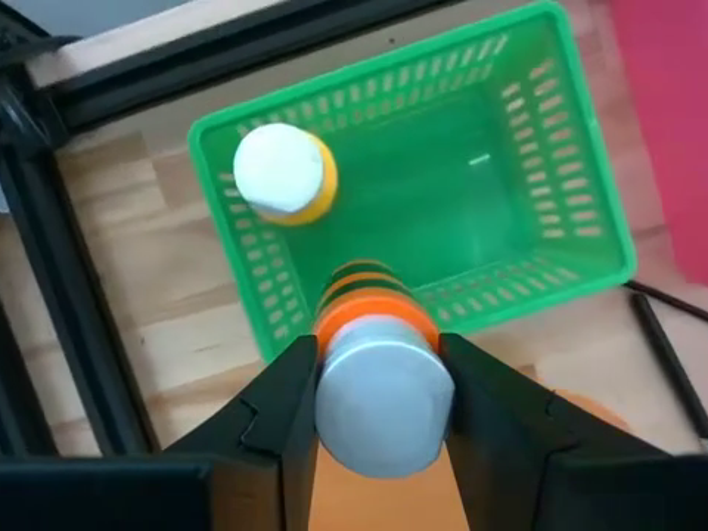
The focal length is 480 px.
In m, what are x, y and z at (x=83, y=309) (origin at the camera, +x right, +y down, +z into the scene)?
(-0.131, 0.021, 0.225)

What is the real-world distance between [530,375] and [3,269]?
0.280 meters

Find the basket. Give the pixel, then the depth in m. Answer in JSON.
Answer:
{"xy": [450, 164], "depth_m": 0.240}

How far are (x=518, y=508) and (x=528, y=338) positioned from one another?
0.639ft

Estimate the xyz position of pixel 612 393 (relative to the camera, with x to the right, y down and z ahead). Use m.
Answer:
(0.135, 0.067, 0.253)

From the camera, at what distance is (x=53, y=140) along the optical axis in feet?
0.693

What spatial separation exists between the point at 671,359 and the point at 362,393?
22.8 centimetres

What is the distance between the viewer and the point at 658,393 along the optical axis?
9.97 inches

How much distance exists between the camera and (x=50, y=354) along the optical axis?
24.4 centimetres

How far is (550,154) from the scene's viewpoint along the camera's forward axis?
21.2 centimetres

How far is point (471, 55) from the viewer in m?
0.198

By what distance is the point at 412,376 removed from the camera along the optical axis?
8.6cm

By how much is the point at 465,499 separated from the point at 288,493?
0.038m

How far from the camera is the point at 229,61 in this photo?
0.219 metres

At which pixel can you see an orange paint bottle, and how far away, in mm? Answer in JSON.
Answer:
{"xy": [369, 316], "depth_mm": 105}

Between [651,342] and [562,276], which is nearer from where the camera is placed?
[562,276]

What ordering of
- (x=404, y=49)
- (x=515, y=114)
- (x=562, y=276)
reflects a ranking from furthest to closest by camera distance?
(x=515, y=114), (x=562, y=276), (x=404, y=49)

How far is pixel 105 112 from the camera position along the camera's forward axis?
222 millimetres

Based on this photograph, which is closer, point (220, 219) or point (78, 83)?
point (220, 219)
